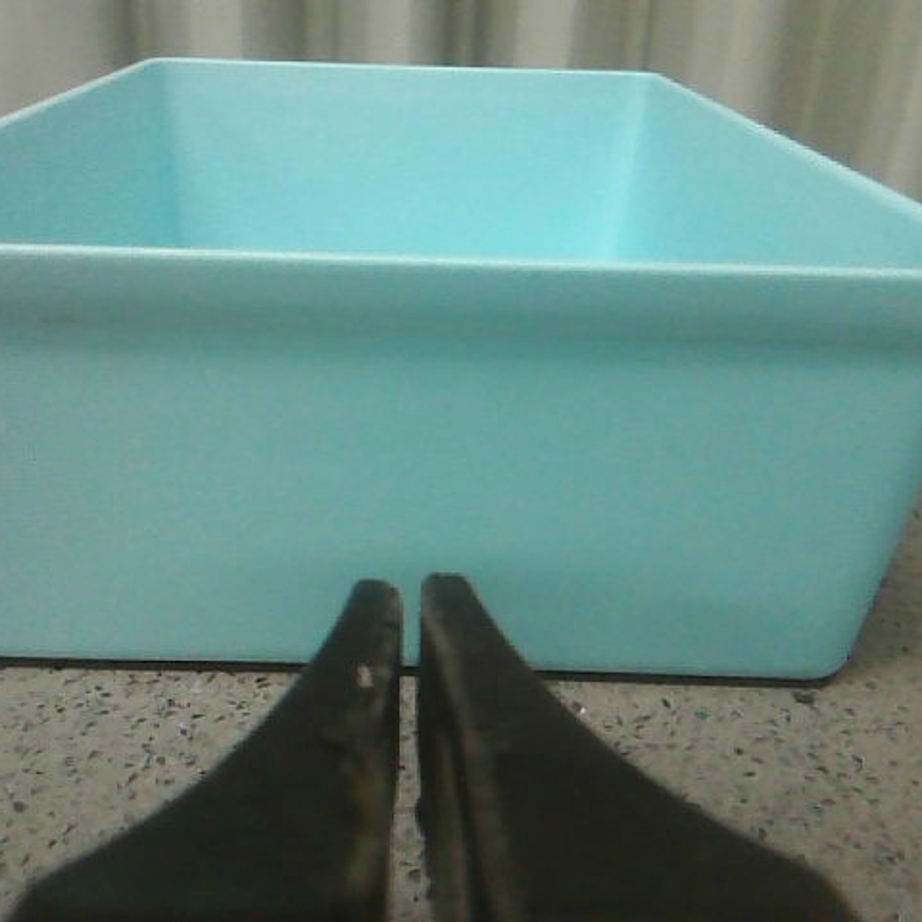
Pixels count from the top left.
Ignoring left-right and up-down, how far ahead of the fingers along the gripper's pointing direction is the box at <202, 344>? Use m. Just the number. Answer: 0.08
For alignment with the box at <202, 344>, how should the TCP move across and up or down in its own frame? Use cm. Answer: 4 to the left; 2 up
